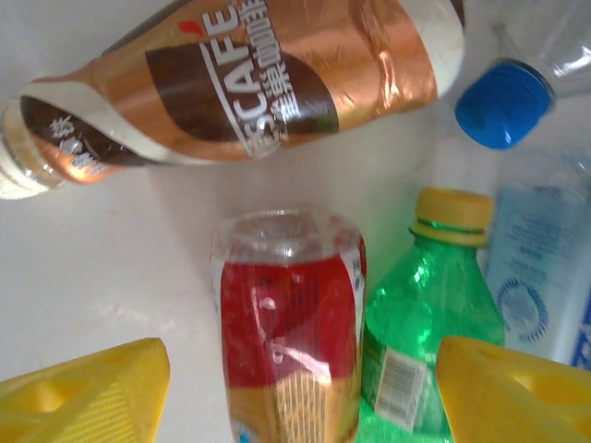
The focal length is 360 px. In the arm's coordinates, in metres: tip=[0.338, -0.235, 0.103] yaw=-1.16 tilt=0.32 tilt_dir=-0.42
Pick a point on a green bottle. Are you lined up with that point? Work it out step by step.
Green bottle: at (434, 295)
Spot straight below the gripper: (282, 309)
Offset right in the picture ~ 0.064 m
Offset up in the picture ~ -0.008 m, after correcting for the viewing angle (in raw pixels, the point is above the landing spot)
Picture right, in the arm's axes = (cos(yaw), sin(yaw)) = (cos(-1.16), sin(-1.16)) = (0.399, -0.917)
Picture up, in the arm's axes = (-sin(yaw), cos(yaw)) = (0.917, 0.399)
Move = offset right * picture right + offset up * picture up = 0.064 * (0.399, -0.917) + (-0.008) * (0.917, 0.399) = (0.018, -0.062) m
Goal = tip + move = (0.338, -0.235) + (0.018, -0.062) = (0.356, -0.297) m
Distance to move = sqrt(0.018**2 + (-0.062)**2) = 0.065 m
Lined up (within 0.02 m)? 0.065 >= 0.02, so no
